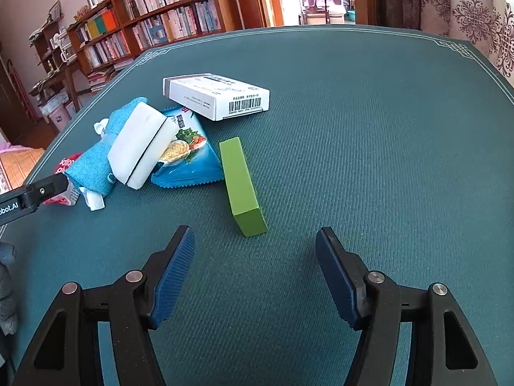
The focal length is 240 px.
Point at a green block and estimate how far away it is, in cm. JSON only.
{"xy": [242, 184], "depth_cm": 12.9}
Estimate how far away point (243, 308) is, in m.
0.110
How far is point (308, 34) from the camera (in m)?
0.350
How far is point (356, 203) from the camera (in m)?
0.137
